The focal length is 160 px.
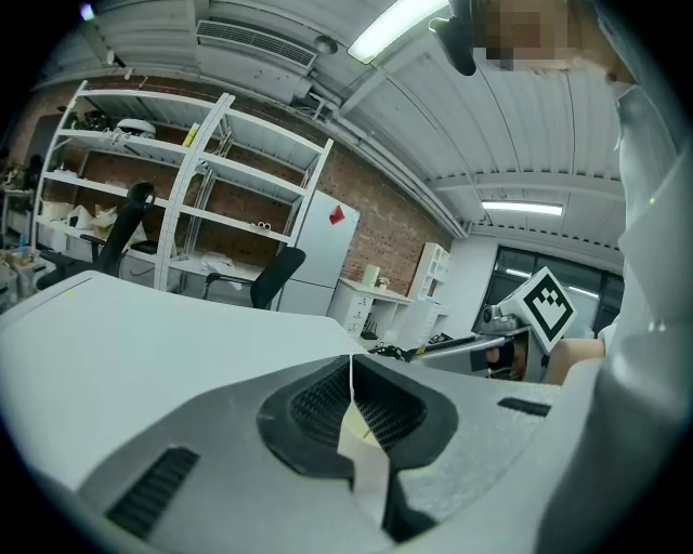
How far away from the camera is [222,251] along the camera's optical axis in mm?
1547

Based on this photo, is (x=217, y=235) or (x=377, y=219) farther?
(x=377, y=219)

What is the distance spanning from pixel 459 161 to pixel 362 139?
129.4cm

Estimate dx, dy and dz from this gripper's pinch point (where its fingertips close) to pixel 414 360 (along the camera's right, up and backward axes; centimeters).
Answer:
(6.5, -4.1, -4.8)

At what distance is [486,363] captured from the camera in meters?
0.124

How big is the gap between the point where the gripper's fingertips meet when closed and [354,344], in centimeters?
38.2

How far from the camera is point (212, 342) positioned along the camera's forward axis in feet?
0.837

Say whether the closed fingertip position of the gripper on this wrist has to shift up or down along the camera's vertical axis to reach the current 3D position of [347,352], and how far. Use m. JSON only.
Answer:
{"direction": "down", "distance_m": 0.154}

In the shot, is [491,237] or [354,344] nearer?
[354,344]

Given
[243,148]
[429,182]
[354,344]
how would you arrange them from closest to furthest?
[354,344]
[243,148]
[429,182]

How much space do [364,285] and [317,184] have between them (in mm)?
1517

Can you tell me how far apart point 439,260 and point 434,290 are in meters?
1.106

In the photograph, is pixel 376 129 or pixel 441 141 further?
pixel 376 129

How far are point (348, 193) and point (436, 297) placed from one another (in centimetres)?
328.2

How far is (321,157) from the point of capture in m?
1.238

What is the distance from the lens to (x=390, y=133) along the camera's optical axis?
1826 mm

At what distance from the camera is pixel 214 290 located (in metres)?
1.506

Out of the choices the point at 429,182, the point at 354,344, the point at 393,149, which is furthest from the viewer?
the point at 429,182

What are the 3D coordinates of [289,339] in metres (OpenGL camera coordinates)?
(-0.142, -0.162, -0.377)

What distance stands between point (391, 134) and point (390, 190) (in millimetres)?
871

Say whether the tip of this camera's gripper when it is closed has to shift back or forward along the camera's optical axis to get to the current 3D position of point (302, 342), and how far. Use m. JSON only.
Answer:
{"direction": "forward", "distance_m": 0.275}

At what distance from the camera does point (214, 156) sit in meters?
0.856

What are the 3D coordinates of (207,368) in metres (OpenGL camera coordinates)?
(-0.229, -0.155, -0.197)

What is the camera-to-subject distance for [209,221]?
1.396 m

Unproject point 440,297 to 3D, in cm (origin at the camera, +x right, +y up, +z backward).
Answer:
(231.6, -58.0, -374.4)

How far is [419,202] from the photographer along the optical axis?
9.396 feet

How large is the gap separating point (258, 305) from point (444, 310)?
352.3 cm
